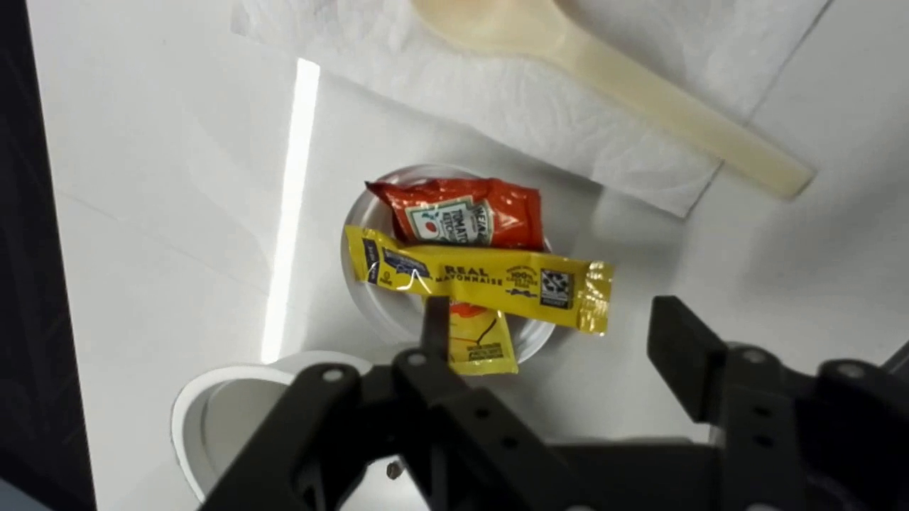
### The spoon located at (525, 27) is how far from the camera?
16.5 centimeters

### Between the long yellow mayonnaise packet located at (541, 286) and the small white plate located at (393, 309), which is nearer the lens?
the long yellow mayonnaise packet

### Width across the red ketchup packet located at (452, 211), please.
2.4 centimeters

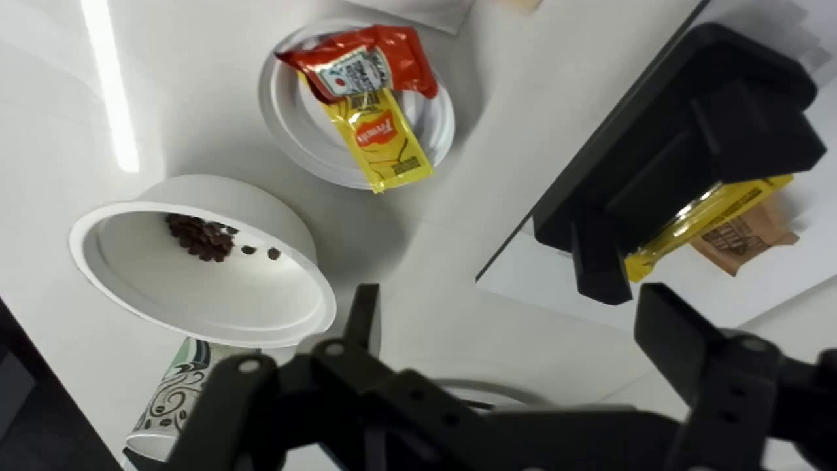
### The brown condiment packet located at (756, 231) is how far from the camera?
26.1 centimeters

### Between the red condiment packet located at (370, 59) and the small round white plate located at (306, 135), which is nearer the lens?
the red condiment packet

